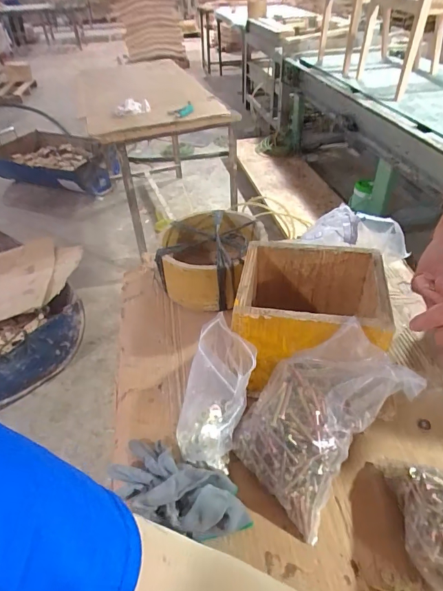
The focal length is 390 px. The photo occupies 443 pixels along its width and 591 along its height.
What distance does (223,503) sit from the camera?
0.452 metres

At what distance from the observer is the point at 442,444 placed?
1.845ft

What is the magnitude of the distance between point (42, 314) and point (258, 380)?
1.523 meters

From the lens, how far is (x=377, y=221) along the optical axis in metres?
0.773

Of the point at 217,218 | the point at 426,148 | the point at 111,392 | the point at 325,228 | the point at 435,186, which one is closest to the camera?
the point at 325,228

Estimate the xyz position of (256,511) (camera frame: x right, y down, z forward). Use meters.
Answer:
(0.044, 0.275, 0.494)

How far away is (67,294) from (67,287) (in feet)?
0.105

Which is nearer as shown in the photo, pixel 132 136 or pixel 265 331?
pixel 265 331

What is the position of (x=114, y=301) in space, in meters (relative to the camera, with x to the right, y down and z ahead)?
(-0.590, 0.031, 2.150)

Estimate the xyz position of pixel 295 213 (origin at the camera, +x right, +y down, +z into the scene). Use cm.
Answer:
(49.3, -54.5, 261.4)

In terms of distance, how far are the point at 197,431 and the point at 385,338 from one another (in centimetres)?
29.7

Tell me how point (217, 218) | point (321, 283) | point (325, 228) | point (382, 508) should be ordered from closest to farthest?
1. point (382, 508)
2. point (321, 283)
3. point (325, 228)
4. point (217, 218)

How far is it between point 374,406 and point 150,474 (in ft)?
1.029

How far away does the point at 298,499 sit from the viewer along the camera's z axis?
46.7 cm

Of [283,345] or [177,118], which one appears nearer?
[283,345]

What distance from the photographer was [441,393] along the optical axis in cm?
61.9

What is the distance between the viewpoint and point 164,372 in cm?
66.8

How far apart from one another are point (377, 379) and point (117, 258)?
212.9 centimetres

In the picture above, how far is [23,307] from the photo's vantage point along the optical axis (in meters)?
1.795

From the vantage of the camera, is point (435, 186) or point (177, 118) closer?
point (177, 118)

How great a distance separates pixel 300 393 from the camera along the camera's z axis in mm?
514

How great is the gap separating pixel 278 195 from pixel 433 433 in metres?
2.454

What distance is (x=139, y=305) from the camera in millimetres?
819
